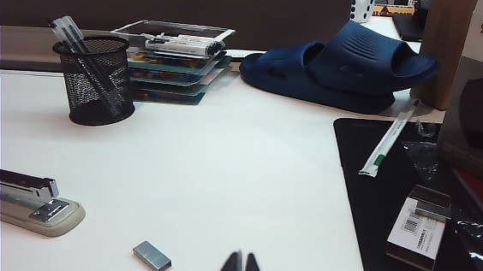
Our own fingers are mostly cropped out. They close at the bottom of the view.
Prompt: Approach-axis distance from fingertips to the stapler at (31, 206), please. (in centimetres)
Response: 17.9 centimetres

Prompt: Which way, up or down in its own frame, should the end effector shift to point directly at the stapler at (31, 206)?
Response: down

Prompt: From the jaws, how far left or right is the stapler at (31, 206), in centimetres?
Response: left by 20.9 centimetres

